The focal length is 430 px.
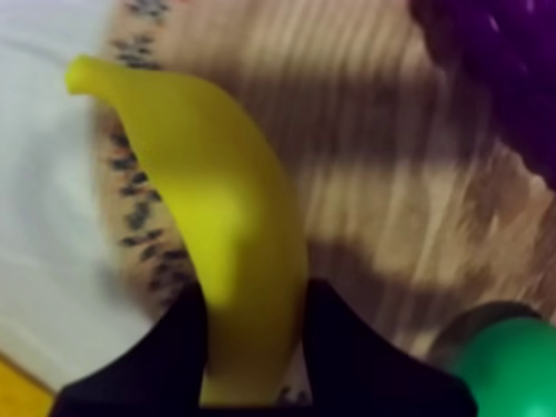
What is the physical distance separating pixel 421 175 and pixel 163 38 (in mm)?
123

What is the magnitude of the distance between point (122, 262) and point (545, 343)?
0.192m

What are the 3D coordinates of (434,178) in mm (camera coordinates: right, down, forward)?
(68, -13, 178)

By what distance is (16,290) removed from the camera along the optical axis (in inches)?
9.00

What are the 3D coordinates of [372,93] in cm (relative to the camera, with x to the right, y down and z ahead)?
(3.9, -4.7, 17.1)

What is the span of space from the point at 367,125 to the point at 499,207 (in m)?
0.072

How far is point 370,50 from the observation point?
0.166 metres

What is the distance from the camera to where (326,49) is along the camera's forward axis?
167mm

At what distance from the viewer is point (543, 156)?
0.147 m

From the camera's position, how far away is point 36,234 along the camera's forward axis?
0.213m

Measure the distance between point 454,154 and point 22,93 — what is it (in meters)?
0.213

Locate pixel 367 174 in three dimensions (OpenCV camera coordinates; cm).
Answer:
(3.8, -1.4, 18.1)

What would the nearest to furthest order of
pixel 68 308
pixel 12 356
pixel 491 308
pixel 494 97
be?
pixel 494 97
pixel 491 308
pixel 68 308
pixel 12 356

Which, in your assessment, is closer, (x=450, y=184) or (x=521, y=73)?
(x=521, y=73)

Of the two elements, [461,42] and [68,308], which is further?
[68,308]

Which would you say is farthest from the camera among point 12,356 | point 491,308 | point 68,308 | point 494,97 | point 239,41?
point 12,356

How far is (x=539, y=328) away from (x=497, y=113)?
9.3 centimetres

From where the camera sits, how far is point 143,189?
0.183 meters

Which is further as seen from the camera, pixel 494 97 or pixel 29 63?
pixel 29 63

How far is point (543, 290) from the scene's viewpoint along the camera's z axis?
182 millimetres

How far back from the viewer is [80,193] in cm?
20.1

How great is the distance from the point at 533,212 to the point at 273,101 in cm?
12.9

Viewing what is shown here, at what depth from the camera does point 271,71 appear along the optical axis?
171 millimetres
